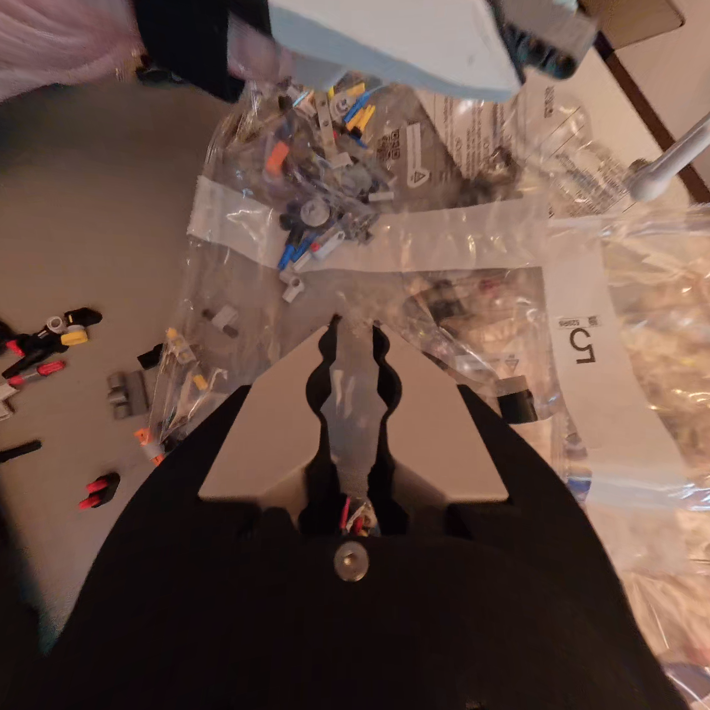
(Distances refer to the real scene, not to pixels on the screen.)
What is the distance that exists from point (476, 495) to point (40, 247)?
25.6cm

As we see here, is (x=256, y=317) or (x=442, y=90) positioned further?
(x=256, y=317)

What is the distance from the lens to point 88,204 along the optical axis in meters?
0.183

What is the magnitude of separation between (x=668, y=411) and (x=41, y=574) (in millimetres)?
335

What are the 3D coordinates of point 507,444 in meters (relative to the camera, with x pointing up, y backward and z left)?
(-0.023, -0.075, -0.039)

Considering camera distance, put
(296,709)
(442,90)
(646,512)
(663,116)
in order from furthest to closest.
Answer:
(663,116) → (646,512) → (442,90) → (296,709)

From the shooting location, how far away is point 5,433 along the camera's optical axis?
0.157 m

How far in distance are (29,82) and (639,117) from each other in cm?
40.6

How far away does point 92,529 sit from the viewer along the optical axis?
15.5 cm

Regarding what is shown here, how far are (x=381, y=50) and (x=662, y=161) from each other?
0.111 m

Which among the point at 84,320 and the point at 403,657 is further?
the point at 84,320

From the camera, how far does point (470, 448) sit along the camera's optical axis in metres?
0.074

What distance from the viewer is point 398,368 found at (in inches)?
4.00

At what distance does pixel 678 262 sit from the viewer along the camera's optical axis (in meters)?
0.173

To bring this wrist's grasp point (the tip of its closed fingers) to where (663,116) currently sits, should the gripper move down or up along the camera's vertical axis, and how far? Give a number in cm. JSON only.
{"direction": "up", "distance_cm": 18.8}

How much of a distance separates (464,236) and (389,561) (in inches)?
6.75

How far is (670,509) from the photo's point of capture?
14.7 cm

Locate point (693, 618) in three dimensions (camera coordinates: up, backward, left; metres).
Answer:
(-0.151, -0.171, -0.194)

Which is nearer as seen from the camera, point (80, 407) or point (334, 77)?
point (334, 77)

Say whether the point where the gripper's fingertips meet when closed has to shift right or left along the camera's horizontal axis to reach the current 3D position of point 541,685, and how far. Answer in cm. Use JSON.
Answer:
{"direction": "right", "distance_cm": 2.3}

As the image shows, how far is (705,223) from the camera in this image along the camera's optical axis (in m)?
0.166

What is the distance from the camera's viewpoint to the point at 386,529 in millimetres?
160

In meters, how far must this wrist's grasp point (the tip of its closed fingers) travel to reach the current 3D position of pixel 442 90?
0.095

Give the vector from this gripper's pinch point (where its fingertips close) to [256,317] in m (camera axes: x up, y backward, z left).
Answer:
(0.009, -0.032, 0.062)

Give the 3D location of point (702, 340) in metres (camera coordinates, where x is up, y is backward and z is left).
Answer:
(0.008, -0.177, -0.207)

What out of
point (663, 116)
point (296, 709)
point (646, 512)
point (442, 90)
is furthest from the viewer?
point (663, 116)

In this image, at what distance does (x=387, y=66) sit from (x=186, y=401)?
168 mm
